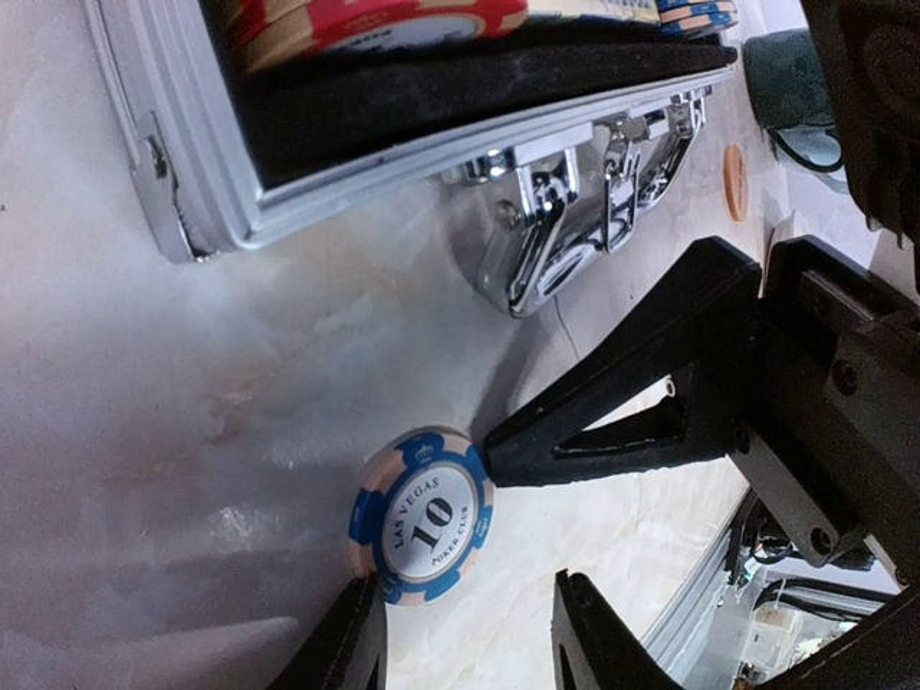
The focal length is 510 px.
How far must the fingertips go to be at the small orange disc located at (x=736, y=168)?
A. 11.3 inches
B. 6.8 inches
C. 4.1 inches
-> A
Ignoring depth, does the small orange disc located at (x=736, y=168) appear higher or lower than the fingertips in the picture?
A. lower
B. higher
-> B
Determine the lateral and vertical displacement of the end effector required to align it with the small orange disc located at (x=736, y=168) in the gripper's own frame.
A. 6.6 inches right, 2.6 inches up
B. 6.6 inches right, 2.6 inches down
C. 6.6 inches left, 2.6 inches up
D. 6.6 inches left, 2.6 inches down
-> A
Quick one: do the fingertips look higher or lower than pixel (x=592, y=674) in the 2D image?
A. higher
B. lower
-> A
